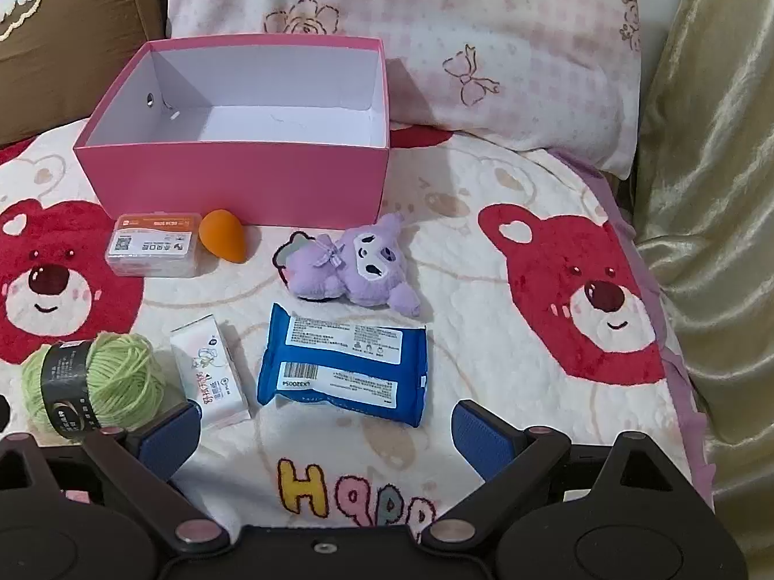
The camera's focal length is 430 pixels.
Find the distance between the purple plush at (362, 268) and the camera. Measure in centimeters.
35.0 centimeters.
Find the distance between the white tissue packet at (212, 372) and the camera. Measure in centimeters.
31.7 centimeters.
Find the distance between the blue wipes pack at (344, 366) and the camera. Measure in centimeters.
31.5 centimeters.
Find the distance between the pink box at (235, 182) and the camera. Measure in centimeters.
36.0 centimeters.
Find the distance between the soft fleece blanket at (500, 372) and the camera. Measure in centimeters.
33.5 centimeters.
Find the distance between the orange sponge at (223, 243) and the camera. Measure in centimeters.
38.0 centimeters.
